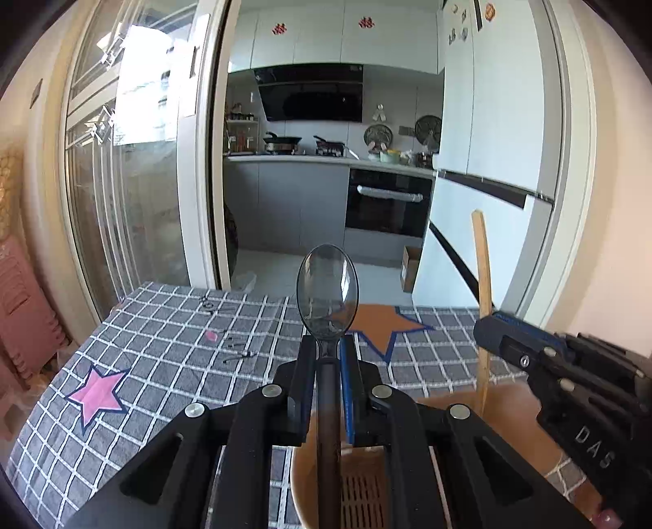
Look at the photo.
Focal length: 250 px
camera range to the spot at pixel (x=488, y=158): 0.557 meters
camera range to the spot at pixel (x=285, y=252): 1.996 meters
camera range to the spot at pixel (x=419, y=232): 1.767 meters
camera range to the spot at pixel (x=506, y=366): 0.302 meters
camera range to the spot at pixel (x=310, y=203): 1.781 meters
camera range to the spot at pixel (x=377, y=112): 1.808 meters
